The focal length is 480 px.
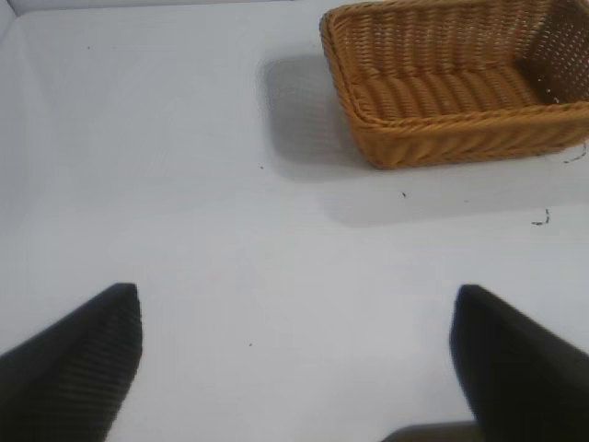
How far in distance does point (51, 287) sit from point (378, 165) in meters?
0.29

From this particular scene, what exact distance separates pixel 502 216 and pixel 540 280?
0.06m

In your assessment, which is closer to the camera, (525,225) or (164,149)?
(525,225)

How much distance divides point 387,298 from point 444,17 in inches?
11.67

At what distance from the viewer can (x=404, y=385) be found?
32.1 cm

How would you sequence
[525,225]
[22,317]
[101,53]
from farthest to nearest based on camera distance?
1. [101,53]
2. [525,225]
3. [22,317]

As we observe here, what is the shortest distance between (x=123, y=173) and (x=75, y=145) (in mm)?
65

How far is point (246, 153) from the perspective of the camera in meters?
0.45

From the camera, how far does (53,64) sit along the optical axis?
534 millimetres

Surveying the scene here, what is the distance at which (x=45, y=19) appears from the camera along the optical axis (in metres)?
0.59

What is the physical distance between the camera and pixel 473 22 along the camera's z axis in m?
0.49

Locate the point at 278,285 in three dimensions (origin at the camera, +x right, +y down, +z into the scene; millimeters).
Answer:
(-17, 59, 366)

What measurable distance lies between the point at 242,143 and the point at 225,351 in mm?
205

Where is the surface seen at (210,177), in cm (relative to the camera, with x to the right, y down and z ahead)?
(-8.2, -2.9, 43.2)

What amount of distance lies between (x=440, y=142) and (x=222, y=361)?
0.24 meters

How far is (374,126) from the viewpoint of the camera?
14.27 inches

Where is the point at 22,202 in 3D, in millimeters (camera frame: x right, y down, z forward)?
(-242, -6, 418)

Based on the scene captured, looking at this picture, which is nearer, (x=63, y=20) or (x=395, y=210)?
(x=395, y=210)

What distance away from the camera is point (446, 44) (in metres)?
0.50

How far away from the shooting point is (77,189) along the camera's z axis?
0.43m

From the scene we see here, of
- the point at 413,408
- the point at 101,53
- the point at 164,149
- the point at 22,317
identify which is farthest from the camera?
the point at 101,53

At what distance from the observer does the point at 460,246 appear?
0.39m

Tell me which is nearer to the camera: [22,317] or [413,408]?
[413,408]
